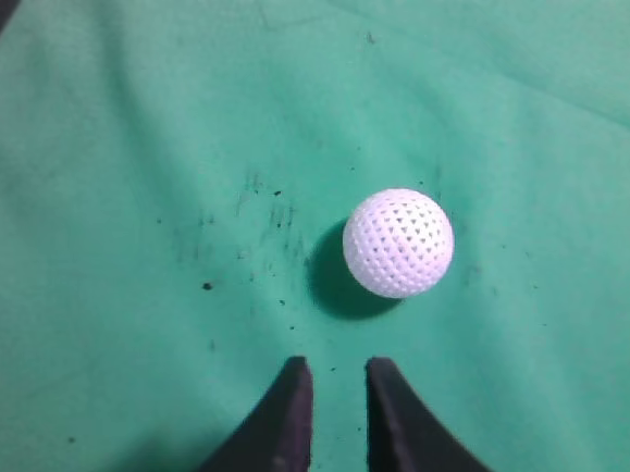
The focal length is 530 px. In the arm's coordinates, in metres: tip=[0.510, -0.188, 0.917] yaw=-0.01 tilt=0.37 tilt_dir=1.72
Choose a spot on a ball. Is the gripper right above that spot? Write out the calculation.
Ball: at (398, 244)
Spot straight below the gripper: (345, 288)
Gap right in the picture: about 0.019 m
Gap up in the picture: about 0.021 m
Picture right, in the arm's axes = (cos(yaw), sin(yaw)) = (cos(-0.01), sin(-0.01)) = (1.000, -0.010)
Picture up, in the arm's axes = (-sin(yaw), cos(yaw)) = (0.010, 1.000)
Move = gap right * picture right + gap up * picture up = 0.019 * (1.000, -0.010) + 0.021 * (0.010, 1.000) = (0.019, 0.021) m
Target = tip + move = (0.510, -0.188) + (0.019, 0.021) = (0.529, -0.167) m
Distance to move = sqrt(0.019^2 + 0.021^2) = 0.028 m
Lined up (within 0.02 m)? 0.028 >= 0.02, so no
